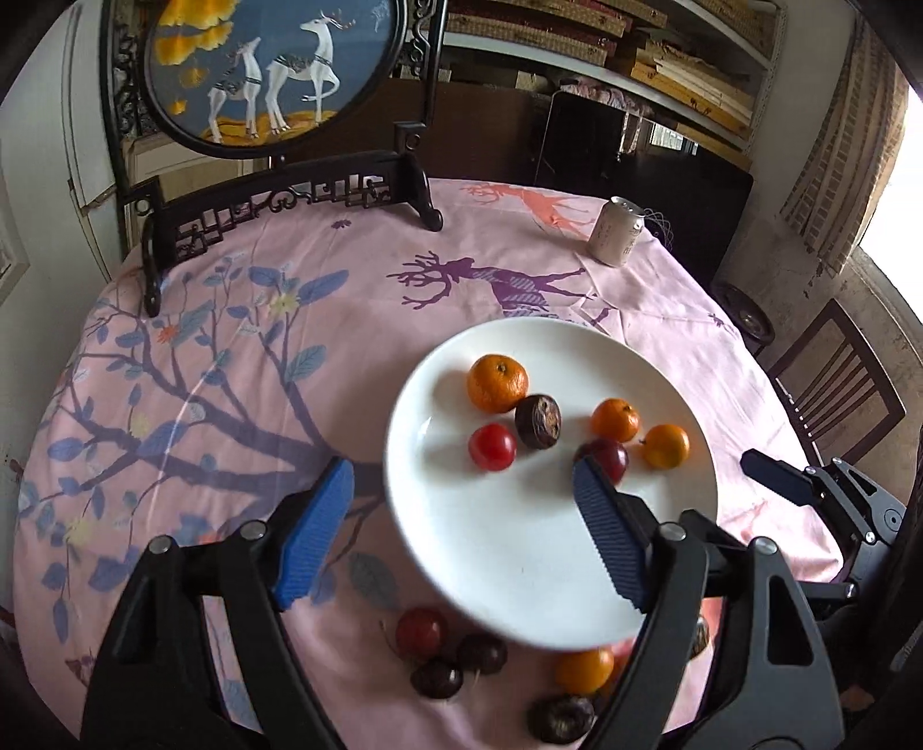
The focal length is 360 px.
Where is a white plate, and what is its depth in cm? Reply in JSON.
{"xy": [505, 543], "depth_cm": 20.3}
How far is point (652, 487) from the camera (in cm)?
24.0
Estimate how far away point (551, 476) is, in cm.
23.7
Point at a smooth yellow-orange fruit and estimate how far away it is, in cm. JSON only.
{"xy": [664, 441], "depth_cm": 23.6}
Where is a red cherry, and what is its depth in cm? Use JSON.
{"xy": [421, 634], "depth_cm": 14.6}
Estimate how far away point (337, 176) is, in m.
0.38
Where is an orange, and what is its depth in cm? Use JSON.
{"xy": [498, 381], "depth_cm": 24.3}
